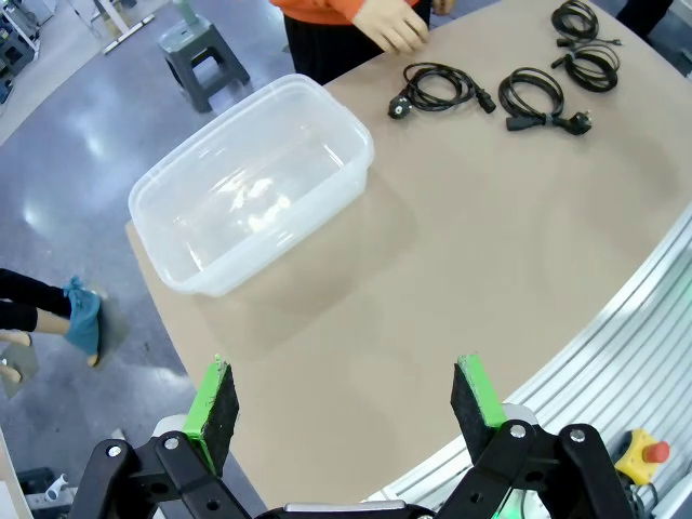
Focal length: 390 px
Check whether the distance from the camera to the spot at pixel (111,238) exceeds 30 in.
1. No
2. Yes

2.

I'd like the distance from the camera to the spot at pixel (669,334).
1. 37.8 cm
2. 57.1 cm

2.

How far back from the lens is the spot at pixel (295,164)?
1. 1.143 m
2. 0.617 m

2.

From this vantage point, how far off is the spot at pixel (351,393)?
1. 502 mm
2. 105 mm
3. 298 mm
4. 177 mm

1.

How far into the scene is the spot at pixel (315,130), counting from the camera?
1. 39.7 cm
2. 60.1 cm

2.

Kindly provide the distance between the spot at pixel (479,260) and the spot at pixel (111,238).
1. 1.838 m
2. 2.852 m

1.

